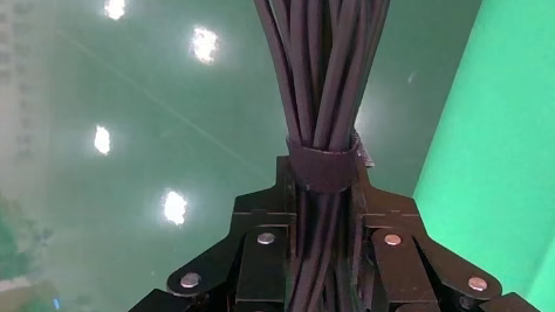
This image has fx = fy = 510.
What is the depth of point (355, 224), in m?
0.141
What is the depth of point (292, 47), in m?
0.137
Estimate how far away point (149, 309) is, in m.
0.099
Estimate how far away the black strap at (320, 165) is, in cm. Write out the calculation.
Real span ≈ 1.8 cm
Opposite edges: (292, 167), (356, 164)
Span in pixels = √((356 - 292)² + (167 - 164)²) = 64 px
Distance = focal length · real span / span in pixels = 510 · 1.8 / 64 = 14.3 cm
